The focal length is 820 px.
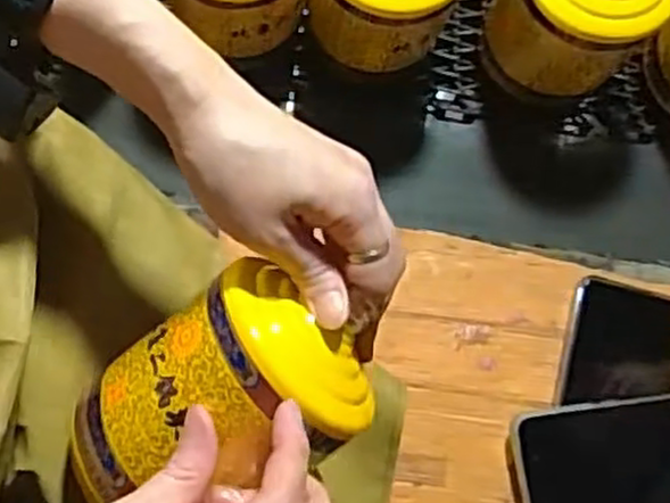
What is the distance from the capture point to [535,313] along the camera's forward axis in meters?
0.618

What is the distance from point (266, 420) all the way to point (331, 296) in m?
0.062

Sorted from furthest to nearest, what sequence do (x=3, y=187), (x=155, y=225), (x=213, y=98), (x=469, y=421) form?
(x=469, y=421) → (x=155, y=225) → (x=3, y=187) → (x=213, y=98)

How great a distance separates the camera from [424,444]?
593 millimetres

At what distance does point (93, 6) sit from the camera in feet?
1.073

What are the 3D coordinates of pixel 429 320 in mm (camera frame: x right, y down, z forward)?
(66, 48, 610)

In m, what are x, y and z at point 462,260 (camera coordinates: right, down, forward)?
(0.092, 0.005, 0.619)

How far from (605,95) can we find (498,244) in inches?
5.77

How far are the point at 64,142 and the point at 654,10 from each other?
367 mm

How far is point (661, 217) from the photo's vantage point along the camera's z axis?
65.2cm

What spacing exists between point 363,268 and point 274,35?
0.256m

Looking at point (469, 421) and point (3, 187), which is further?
point (469, 421)

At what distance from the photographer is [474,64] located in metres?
0.648

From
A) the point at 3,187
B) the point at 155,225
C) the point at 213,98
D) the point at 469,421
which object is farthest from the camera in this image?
the point at 469,421

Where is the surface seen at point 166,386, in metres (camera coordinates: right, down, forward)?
(-0.077, 0.061, 0.375)

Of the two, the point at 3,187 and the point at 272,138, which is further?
the point at 3,187

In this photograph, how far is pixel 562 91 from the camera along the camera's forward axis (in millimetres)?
602

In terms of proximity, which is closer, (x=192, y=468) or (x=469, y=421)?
(x=192, y=468)

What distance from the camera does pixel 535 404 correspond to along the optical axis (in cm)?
60.7

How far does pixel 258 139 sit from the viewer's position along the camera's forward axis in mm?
349

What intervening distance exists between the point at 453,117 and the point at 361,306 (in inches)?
11.87

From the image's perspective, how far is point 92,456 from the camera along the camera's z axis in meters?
0.386

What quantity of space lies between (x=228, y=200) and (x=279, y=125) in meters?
0.042
